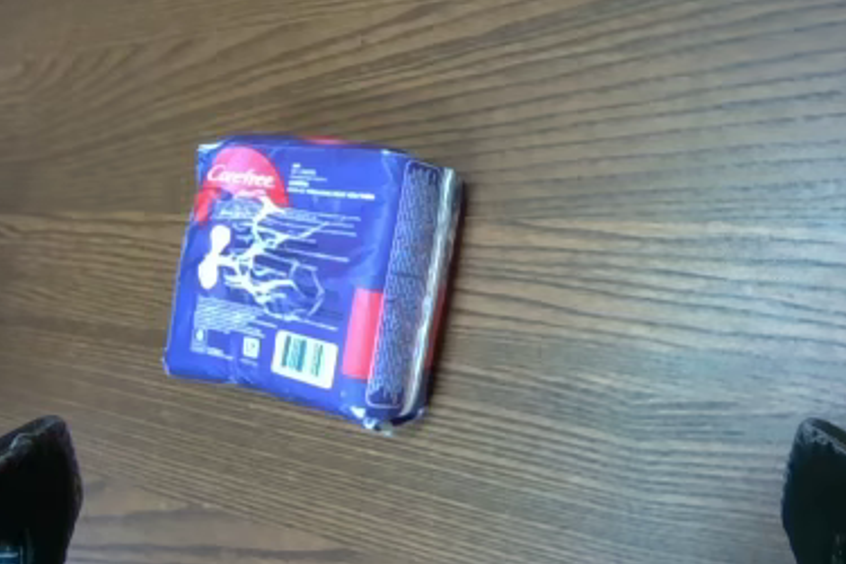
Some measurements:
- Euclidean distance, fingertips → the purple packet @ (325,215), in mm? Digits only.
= 243
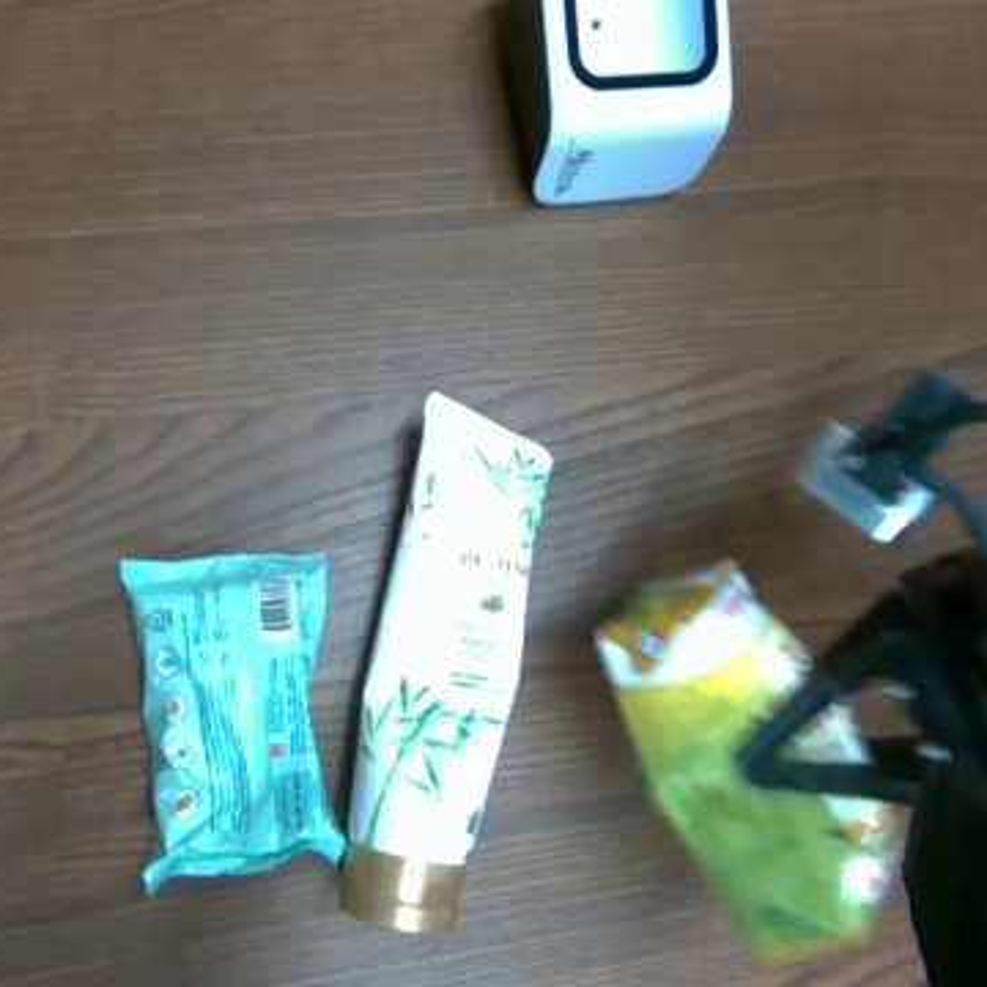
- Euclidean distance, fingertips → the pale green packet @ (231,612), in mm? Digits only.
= 281
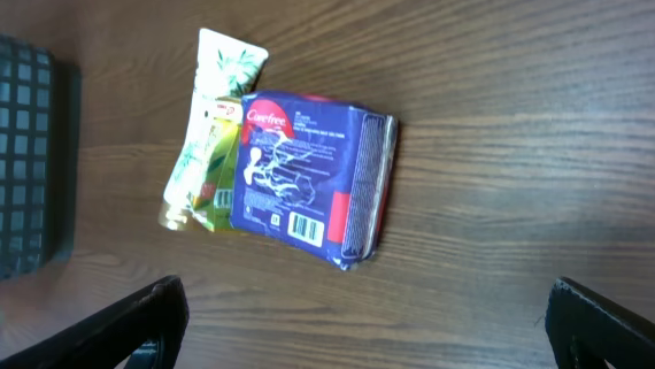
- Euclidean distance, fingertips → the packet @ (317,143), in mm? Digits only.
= 197
